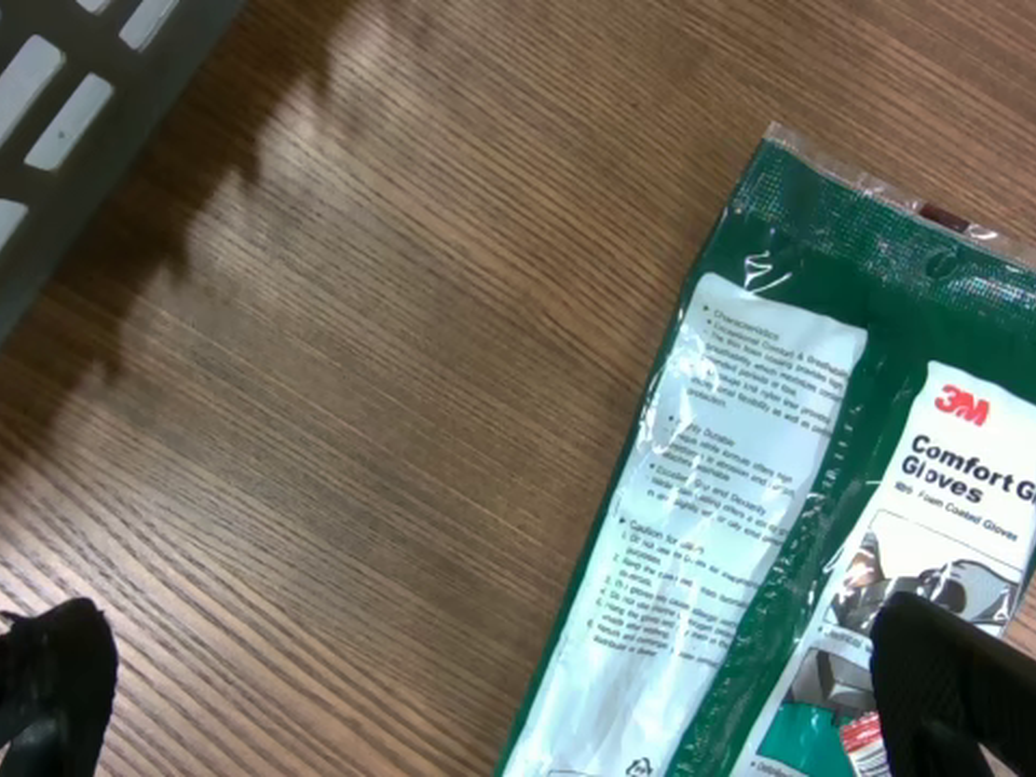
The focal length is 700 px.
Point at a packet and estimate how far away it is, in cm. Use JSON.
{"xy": [892, 370], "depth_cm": 20.8}
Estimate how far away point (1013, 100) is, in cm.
21.6
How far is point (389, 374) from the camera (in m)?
0.220
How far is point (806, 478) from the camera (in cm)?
20.6
